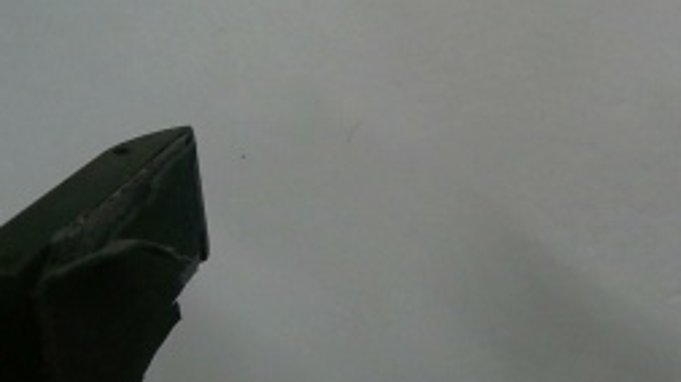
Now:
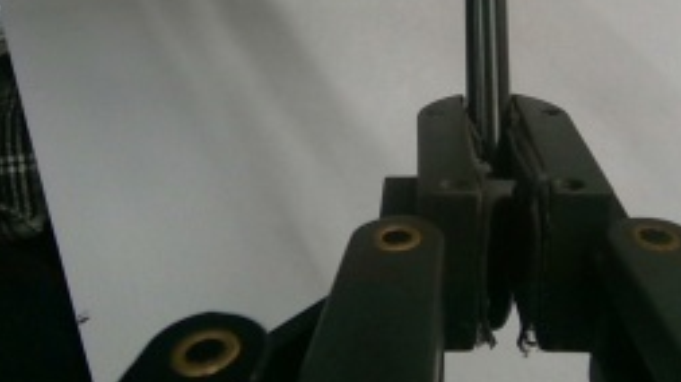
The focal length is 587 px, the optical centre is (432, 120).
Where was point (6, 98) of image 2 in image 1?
out of view
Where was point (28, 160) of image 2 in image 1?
out of view
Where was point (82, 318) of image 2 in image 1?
out of view
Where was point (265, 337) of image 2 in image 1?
on the gripper
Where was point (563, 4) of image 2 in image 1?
out of view
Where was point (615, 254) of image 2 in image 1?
on the gripper
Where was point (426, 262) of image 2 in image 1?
on the gripper
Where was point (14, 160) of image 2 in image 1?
out of view
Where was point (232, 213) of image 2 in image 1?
out of view
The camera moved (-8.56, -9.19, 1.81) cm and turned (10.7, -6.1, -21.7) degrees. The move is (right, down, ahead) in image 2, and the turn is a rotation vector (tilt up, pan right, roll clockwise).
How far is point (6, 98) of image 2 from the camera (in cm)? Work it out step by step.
In image 1: out of view, so can't triangulate
Estimated depth ≈ 31.5 cm
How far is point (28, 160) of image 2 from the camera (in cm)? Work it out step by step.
In image 1: out of view, so can't triangulate
Estimated depth ≈ 29.0 cm
